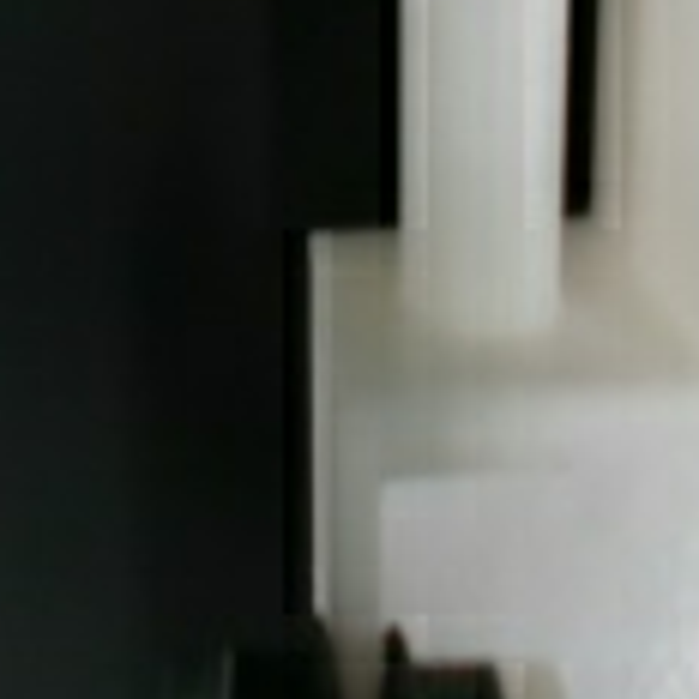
In this picture, how far from the camera is the spot at pixel <129, 45>, in centimetres? Just the number.

10.1

Depth of the spot at pixel <15, 521> from the viewer, in centimetres? Just the number.

10.9

Give me the depth of the spot at pixel <183, 105>. Report lengths in centimetres. Just the number.

10.2

Tell me the distance from the viewpoint to the spot at pixel <27, 45>. Report lengths in centimetres. Just the number.

9.9

Give me the depth of the spot at pixel <9, 671>. Report lengths in centimetres. Just the number.

11.2

Length of the straight line joining the spot at pixel <129, 45> and the spot at pixel <9, 671>, in centimetres? Just the number.

4.5

How far into the scene is the spot at pixel <207, 352>, counting from the camera, in centimetres? Just the number.

10.8

How far is the spot at pixel <358, 87> from where the picture was taken, in centimetres? Just the number.

10.4

